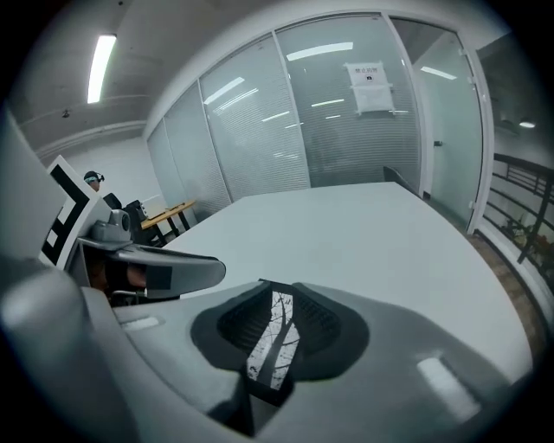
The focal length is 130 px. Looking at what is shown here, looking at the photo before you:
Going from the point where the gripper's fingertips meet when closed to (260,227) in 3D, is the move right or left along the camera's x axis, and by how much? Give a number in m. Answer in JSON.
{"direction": "left", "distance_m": 0.065}

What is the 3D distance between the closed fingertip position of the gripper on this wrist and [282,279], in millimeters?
157

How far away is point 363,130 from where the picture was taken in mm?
934

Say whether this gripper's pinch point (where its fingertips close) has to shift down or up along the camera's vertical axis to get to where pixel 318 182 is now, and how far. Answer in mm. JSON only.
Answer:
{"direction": "up", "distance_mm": 415}

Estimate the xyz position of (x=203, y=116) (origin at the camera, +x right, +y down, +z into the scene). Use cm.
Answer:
(-102.6, -137.0, 136.9)

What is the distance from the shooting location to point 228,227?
531mm

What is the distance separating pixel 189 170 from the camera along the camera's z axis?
1910 millimetres

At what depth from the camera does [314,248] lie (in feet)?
1.005

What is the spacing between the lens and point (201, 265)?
0.112 meters

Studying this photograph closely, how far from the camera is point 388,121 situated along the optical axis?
807 mm

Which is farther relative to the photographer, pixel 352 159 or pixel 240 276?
pixel 352 159

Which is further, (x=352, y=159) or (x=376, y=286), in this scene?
(x=352, y=159)

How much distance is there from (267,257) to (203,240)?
319mm

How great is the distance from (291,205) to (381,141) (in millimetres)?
1113

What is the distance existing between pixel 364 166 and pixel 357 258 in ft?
3.930

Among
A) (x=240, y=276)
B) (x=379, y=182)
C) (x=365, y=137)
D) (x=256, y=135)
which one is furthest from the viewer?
(x=256, y=135)

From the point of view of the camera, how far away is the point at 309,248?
312 mm

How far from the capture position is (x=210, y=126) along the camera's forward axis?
55.72 inches

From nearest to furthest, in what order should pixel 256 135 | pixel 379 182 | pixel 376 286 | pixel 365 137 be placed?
pixel 376 286 < pixel 365 137 < pixel 379 182 < pixel 256 135

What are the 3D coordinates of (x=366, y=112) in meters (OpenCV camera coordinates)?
(0.762, -0.924, 0.849)

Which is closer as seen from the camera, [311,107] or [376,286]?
[376,286]

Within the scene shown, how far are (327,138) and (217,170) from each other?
145.8 centimetres

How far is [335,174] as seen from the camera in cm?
121.5

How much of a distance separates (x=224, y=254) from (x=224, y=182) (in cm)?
164.0

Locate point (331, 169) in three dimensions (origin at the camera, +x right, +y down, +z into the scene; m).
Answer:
(0.511, -0.479, 1.205)

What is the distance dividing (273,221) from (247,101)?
4.848ft

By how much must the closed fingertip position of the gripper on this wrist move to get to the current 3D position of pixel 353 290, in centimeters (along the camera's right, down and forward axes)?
(13.0, 6.8, 8.0)
